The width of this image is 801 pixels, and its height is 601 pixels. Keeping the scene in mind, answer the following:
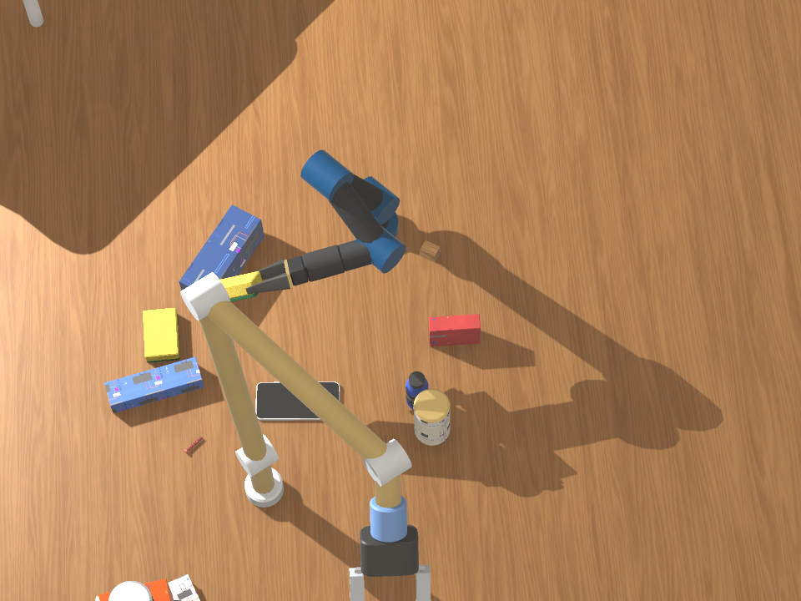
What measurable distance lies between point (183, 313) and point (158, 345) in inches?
3.70

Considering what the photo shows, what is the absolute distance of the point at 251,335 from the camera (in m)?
3.264

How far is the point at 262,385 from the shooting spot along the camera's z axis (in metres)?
3.974

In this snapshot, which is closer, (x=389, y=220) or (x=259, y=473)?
(x=259, y=473)

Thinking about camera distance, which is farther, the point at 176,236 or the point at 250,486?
the point at 176,236

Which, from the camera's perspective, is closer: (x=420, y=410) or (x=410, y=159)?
(x=420, y=410)

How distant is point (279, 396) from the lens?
3.964 meters

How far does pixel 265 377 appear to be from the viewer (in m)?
3.989

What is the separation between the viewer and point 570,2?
4332mm

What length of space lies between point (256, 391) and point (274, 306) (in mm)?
182

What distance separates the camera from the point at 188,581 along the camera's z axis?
3.799m

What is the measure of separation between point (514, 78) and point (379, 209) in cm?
47.9

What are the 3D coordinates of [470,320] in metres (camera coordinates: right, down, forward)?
(0.130, 0.038, 3.953)

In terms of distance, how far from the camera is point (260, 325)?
403.6cm

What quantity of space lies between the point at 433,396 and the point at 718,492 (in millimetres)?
553

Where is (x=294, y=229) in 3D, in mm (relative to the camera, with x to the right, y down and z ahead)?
(-207, -137, 4121)

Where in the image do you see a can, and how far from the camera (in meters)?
[431, 416], 3.818 meters

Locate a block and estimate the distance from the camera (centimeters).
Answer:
(430, 250), 406.6 centimeters

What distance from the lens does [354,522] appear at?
3864 mm
